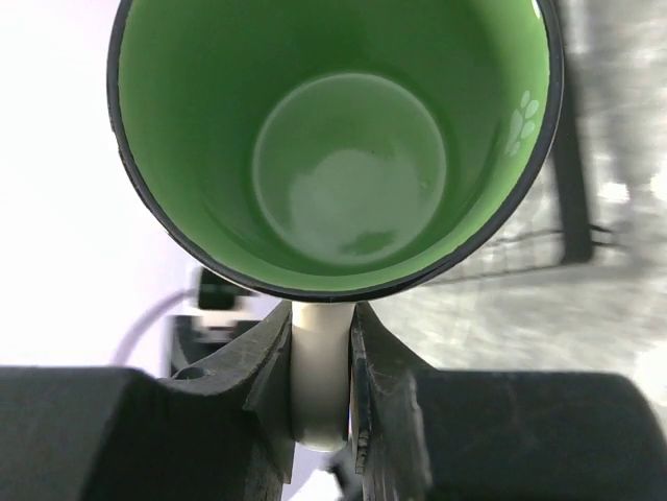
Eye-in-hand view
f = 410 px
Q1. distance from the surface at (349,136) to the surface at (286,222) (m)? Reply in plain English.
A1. approx 0.037 m

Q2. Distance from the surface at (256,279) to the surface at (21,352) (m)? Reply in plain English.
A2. About 0.723 m, straight-line.

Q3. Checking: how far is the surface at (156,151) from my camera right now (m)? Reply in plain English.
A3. It's 0.100 m away.

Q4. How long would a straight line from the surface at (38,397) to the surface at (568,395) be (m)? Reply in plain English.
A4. Roughly 0.042 m.

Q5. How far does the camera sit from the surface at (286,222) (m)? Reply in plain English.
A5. Somewhere near 0.141 m.

